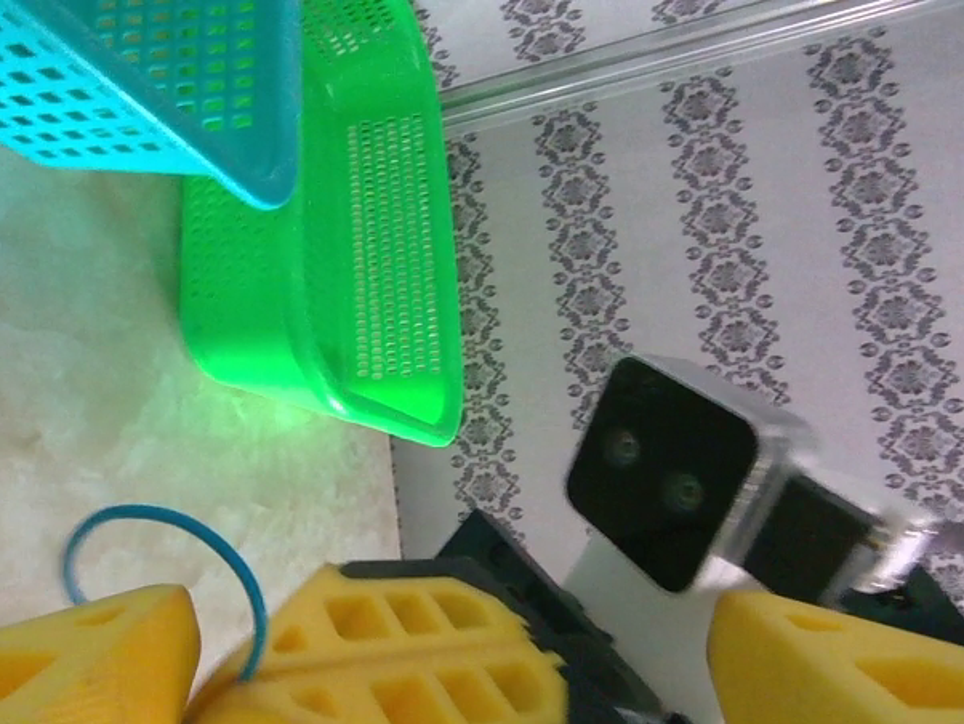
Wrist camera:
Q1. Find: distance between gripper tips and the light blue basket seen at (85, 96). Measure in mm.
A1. 215 mm.

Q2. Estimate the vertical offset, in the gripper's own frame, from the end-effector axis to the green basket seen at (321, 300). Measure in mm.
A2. Down: 85 mm.

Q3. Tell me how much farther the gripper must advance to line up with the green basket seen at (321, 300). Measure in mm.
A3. 414 mm.

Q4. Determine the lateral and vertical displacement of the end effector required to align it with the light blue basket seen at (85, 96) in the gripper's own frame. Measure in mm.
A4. Left: 124 mm, up: 68 mm.

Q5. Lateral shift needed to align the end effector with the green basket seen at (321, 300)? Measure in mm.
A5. Left: 105 mm.

